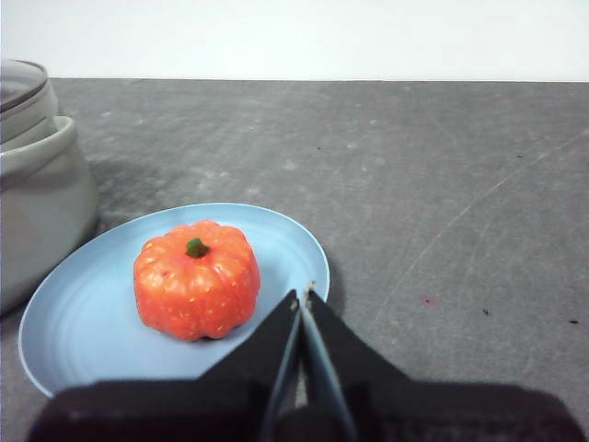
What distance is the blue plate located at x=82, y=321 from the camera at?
The camera is 29cm from the blue plate located at x=82, y=321.
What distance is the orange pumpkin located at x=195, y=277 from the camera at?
The camera is 24cm from the orange pumpkin located at x=195, y=277.
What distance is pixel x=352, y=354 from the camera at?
The camera is 9cm from pixel x=352, y=354.
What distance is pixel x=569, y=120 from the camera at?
The camera is 53cm from pixel x=569, y=120.
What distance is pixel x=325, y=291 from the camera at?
The camera is 27cm from pixel x=325, y=291.
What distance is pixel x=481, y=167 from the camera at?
The camera is 44cm from pixel x=481, y=167.
